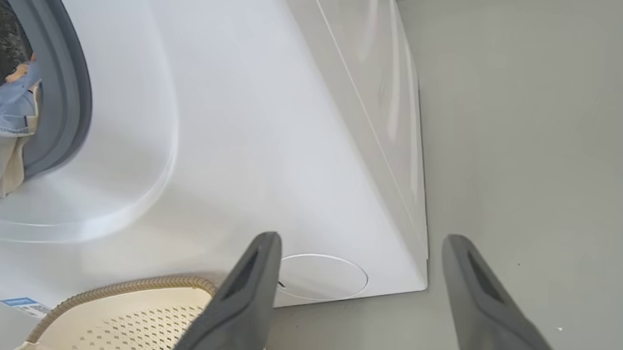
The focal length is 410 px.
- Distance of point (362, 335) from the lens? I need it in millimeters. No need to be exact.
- Point (362, 335) sits about 461 mm away.
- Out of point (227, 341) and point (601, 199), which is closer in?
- Point (227, 341) is closest.
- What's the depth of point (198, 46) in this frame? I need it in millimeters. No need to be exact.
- Roughly 237 mm.
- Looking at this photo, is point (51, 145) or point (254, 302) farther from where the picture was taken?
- The more distant is point (51, 145).
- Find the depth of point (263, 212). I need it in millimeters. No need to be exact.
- Close to 359 mm.
